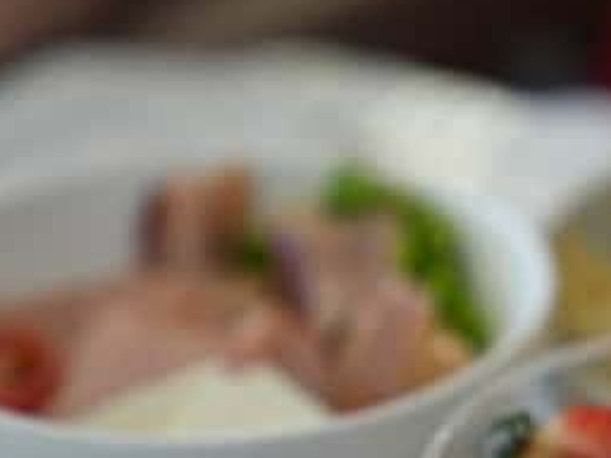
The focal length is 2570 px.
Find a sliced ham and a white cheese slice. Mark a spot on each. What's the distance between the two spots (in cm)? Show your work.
Sliced ham: at (151, 335), depth ≈ 51.2 cm
White cheese slice: at (208, 404), depth ≈ 48.4 cm
Difference in the image plane ≈ 2.1 cm
Depth difference = 51.2 - 48.4 = 2.8 cm
Total distance = sqrt(difference in the image plane^2 + depth difference^2) = sqrt(2.1^2 + 2.8^2) = 3.5 cm
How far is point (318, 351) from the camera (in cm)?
51.6
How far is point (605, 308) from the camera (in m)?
0.55
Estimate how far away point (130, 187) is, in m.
0.56
